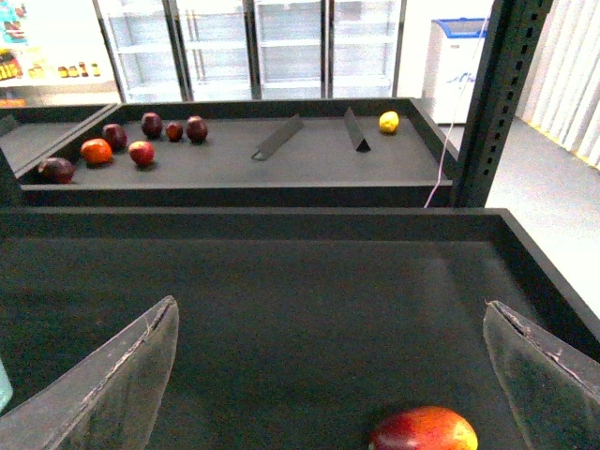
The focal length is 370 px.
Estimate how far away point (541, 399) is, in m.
0.08
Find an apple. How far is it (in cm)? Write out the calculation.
Location: (422, 432)
Edges: (375, 427), (472, 427)
Size in the image = 472 − 375 = 97 px
Actual size ≈ 10.9 cm
Depth = focal length × actual size ÷ size in the image = 370 × 10.9 ÷ 97 = 41.6 cm
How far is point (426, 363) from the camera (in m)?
0.55
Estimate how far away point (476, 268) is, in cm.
72.8
